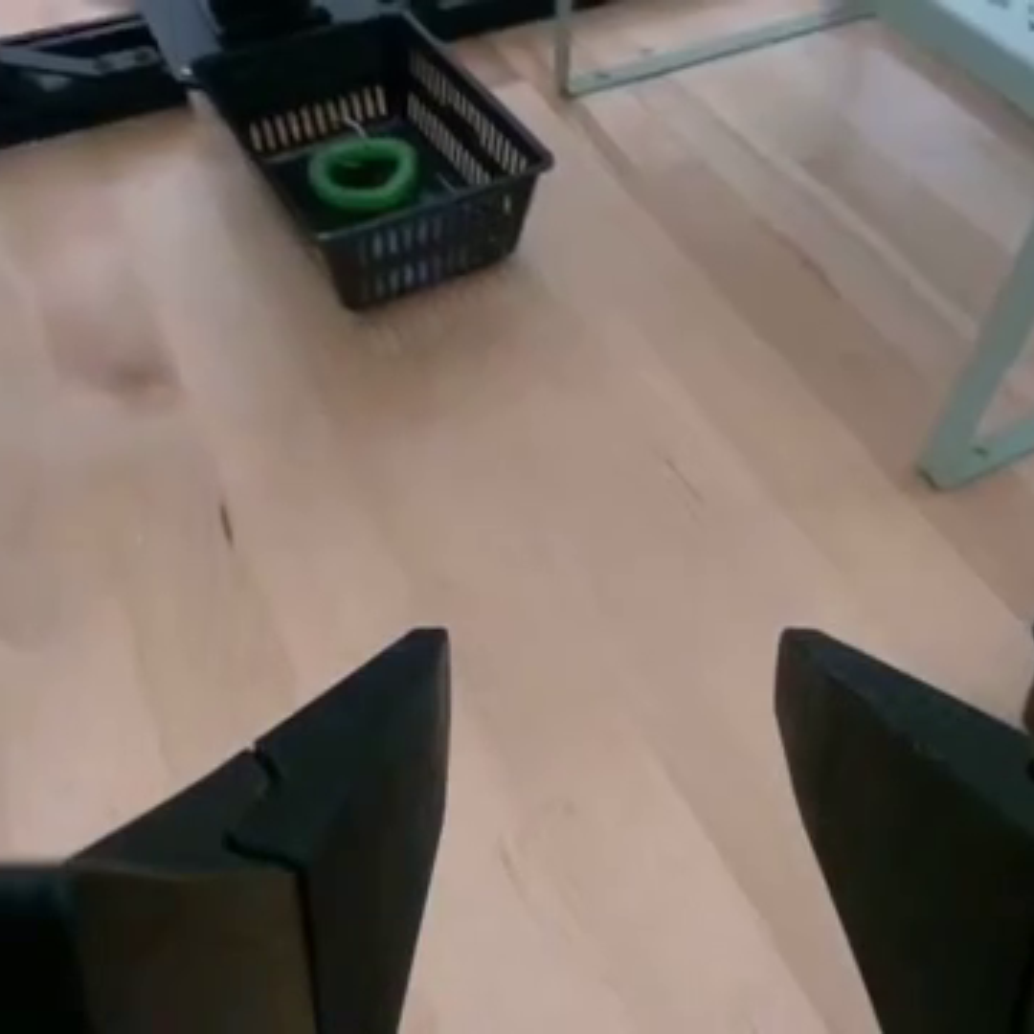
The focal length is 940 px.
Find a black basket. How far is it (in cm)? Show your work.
Position in the image: (354, 76)
Endpoints: (285, 203), (472, 81)
Apparent size = sqrt((472 - 285)^2 + (203 - 81)^2) = 223 px
True size: about 10.9 cm
Distance = focal length * true size / apparent size = 940 * 10.9 / 223 = 45.9 cm
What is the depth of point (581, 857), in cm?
27.9
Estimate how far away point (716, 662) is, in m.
0.319
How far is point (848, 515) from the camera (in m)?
0.356
